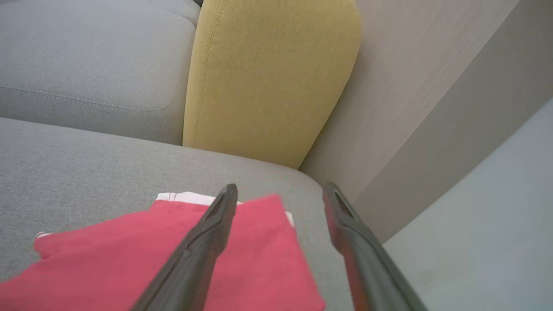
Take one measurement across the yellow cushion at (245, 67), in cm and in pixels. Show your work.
True size: about 29.7 cm
Edges: (192, 57), (343, 88)
Size in the image = sqrt((343 - 192)^2 + (88 - 57)^2) = 154 px
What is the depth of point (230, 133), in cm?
44.7
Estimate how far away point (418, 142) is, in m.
0.339
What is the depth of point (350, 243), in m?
0.075
